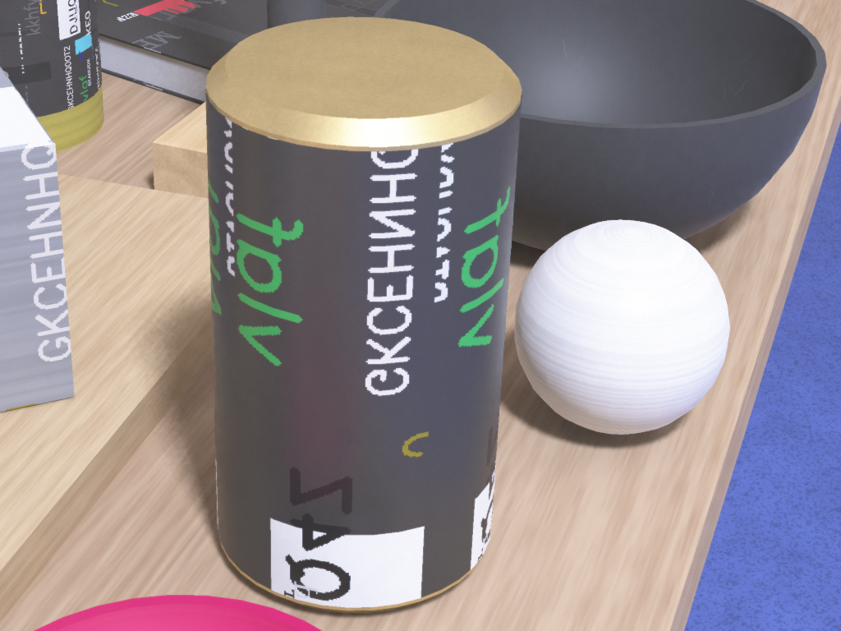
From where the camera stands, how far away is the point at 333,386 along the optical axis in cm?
35.2

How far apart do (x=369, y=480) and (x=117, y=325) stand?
0.438 ft

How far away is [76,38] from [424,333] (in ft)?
0.942

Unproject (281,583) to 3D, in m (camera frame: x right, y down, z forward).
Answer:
(-0.032, 0.061, 0.383)

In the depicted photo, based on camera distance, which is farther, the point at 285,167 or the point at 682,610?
the point at 682,610

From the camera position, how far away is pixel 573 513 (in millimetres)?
424

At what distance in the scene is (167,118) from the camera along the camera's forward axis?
631mm

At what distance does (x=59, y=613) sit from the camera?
383 millimetres

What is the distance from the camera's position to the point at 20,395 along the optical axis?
43.0cm

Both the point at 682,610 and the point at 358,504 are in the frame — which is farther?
the point at 682,610

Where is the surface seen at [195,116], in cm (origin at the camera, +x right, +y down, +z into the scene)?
(-7.7, -6.8, 58.0)

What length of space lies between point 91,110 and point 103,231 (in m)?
0.103

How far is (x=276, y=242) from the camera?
34.0 cm

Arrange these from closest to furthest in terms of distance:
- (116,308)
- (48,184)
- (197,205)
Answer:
(48,184), (116,308), (197,205)

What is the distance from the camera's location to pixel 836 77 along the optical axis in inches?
27.29

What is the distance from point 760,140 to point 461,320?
179 mm

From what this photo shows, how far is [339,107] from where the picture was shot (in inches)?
13.05
